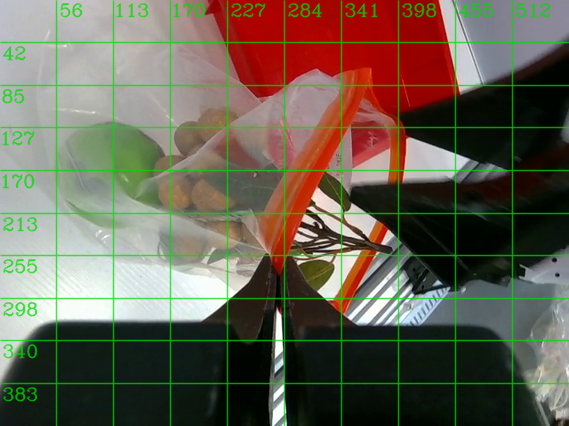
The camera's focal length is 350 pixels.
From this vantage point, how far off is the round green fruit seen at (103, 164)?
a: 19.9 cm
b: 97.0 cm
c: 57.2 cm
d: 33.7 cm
d: 33.7 cm
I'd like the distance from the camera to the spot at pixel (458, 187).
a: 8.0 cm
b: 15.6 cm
b: 15.6 cm
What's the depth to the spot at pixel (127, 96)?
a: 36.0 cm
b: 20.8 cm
a: 36.0 cm
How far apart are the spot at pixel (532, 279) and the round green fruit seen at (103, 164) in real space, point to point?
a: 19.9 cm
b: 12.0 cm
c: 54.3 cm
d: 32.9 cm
c: 54.3 cm
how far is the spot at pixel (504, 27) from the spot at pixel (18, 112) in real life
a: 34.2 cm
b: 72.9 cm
b: 72.9 cm
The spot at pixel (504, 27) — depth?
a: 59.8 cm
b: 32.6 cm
a: 59.8 cm
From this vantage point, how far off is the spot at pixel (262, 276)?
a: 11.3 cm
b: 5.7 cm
a: 11.3 cm
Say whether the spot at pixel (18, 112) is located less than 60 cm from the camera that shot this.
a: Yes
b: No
a: Yes
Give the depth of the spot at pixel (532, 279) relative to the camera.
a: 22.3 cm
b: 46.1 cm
b: 46.1 cm
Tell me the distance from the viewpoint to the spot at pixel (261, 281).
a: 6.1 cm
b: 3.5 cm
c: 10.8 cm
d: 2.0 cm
c: 10.8 cm
